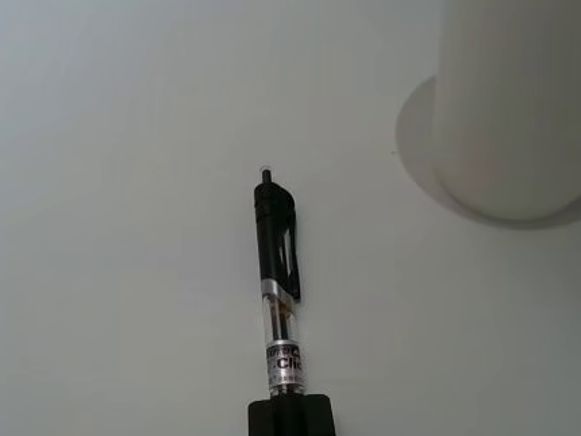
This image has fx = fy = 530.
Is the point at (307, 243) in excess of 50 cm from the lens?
No.
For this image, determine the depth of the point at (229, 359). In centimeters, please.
18.3 cm.
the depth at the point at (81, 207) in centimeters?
21.7 cm.
